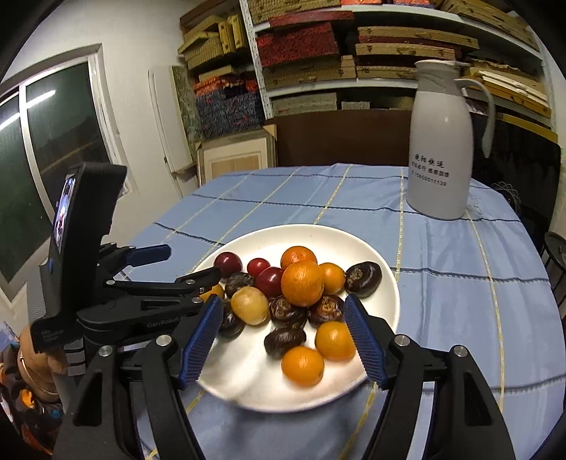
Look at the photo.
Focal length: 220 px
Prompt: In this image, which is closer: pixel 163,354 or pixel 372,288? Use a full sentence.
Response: In the depth comparison of pixel 163,354 and pixel 372,288, the closer one is pixel 163,354.

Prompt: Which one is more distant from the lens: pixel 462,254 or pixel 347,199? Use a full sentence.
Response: Seen from the camera, of pixel 462,254 and pixel 347,199 the further one is pixel 347,199.

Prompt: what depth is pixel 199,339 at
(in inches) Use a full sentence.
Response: Seen from the camera, pixel 199,339 lies at a depth of 3.2 inches.

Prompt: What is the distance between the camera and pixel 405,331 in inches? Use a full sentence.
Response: The z-distance from the camera to pixel 405,331 is 7.6 inches.

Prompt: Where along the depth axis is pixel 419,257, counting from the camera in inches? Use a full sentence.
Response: The camera is separated from pixel 419,257 by 10.8 inches.

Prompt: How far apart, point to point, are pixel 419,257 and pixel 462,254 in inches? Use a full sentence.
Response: The distance of pixel 419,257 from pixel 462,254 is about 3.2 inches.

